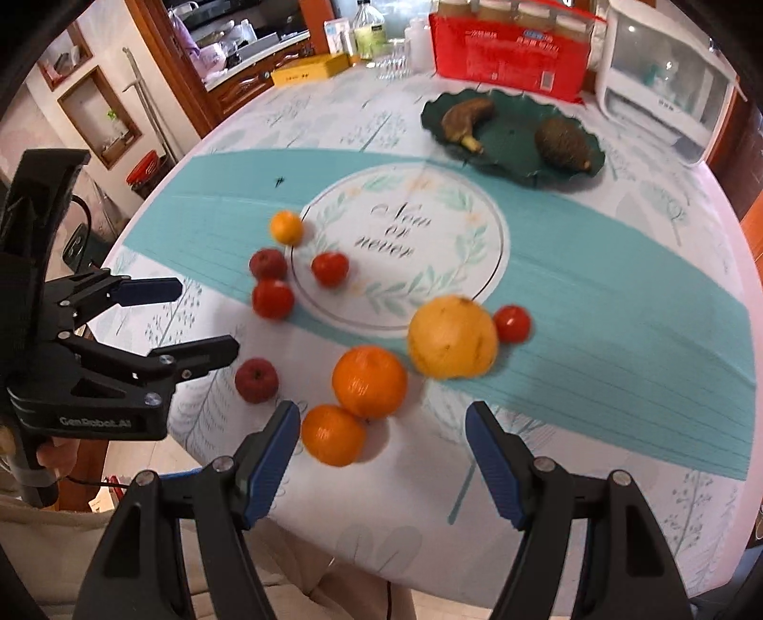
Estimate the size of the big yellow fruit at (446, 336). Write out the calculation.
Actual span ≈ 5.1 cm
Edge pixels: (406, 339), (496, 334)
Span in pixels = √((496 − 406)² + (339 − 334)²) = 90 px
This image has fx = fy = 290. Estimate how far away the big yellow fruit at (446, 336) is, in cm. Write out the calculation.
Depth = focal length × actual span / span in pixels = 290 × 5.1 / 90 = 16.4 cm
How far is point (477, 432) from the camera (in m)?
0.098
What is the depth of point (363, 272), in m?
0.234
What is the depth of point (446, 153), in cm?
28.6
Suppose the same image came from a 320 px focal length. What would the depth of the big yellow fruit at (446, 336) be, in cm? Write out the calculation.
Depth = focal length × actual span / span in pixels = 320 × 5.1 / 90 = 18.1 cm
